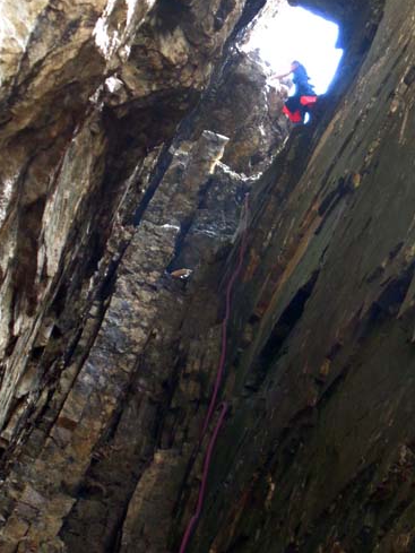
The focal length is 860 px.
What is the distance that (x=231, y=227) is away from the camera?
1700 cm

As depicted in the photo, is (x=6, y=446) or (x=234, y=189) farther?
(x=234, y=189)

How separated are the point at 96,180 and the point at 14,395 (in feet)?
7.09

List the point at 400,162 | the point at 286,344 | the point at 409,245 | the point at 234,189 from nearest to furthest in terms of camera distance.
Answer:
the point at 409,245
the point at 400,162
the point at 286,344
the point at 234,189

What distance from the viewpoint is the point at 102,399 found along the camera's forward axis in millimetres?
12646

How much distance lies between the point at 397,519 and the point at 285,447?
2.77 m

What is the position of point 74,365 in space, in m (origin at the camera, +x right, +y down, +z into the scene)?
(-2.05, 1.37, 13.07)

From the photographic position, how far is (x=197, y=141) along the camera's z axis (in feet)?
61.6

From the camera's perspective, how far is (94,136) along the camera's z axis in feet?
21.2

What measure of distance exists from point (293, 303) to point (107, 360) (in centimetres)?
451

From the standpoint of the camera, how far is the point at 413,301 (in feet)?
18.6

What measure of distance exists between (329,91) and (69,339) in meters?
6.58

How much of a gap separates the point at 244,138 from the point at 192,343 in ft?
25.5

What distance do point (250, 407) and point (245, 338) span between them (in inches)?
94.8

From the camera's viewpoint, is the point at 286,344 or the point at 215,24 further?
the point at 286,344

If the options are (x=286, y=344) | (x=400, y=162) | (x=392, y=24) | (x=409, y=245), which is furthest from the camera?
(x=392, y=24)

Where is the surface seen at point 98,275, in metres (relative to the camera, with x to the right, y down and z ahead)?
(-1.80, -0.02, 14.15)

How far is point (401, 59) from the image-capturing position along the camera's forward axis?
9.91m

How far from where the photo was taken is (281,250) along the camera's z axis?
11.8 m

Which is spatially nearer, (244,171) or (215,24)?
(215,24)

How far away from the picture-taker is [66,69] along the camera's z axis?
14.0ft

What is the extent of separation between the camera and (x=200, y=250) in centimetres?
1617

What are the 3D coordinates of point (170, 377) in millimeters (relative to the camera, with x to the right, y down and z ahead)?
(-584, 1574, 13322)
